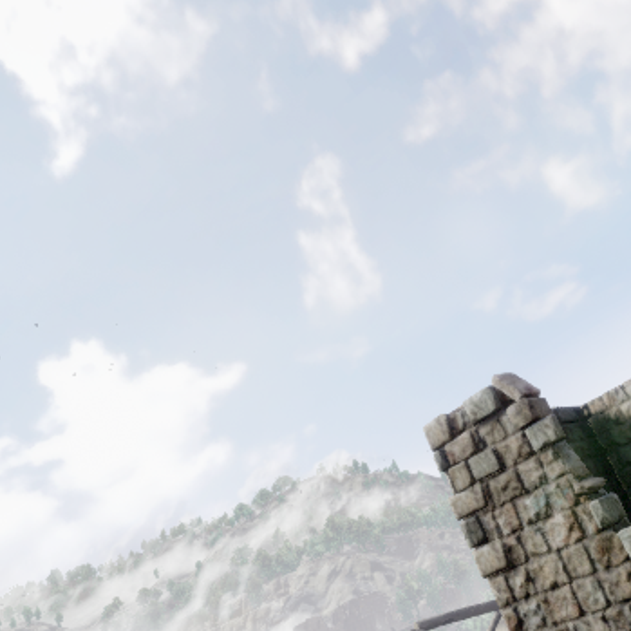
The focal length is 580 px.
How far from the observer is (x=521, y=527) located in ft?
27.6

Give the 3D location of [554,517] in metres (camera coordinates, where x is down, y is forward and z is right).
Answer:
(2.89, 8.03, 3.46)

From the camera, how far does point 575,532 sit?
25.5ft

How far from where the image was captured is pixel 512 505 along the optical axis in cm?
854

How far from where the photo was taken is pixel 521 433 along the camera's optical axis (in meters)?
8.51

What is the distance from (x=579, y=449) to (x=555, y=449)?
183 inches

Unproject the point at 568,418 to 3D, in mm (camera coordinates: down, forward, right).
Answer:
(2333, 12464, 5776)

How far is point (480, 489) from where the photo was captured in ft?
29.3

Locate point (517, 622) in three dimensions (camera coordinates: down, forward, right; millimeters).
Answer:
(4428, 8334, 3003)

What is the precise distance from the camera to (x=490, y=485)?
348 inches

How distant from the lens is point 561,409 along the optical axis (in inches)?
492

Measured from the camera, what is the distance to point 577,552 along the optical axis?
7.75 meters

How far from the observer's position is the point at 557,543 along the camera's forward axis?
26.1ft
